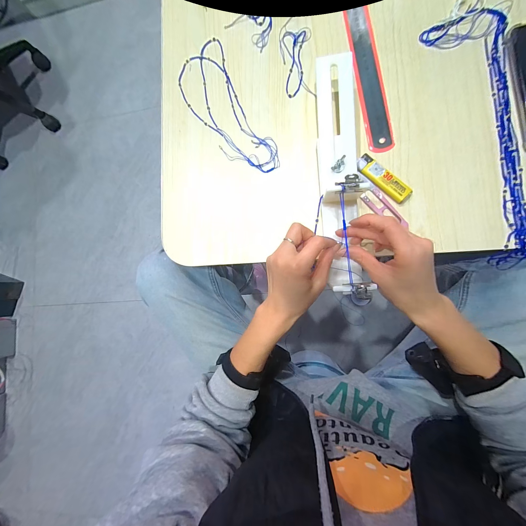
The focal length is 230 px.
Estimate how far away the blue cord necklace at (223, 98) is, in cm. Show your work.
Endpoints: (202, 44), (272, 171)
Actual size ~ 22.7 cm
Size in pixels = sqrt((272 - 202)**2 + (171 - 44)**2) = 145 px
Distance = focal length * actual size / size in pixels = 230 * 22.7 / 145 = 36.0 cm
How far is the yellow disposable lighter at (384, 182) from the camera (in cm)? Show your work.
Endpoints: (358, 158), (407, 198)
Actual size ~ 8.6 cm
Size in pixels = sqrt((407 - 358)**2 + (198 - 158)**2) = 63 px
Distance = focal length * actual size / size in pixels = 230 * 8.6 / 63 = 31.4 cm
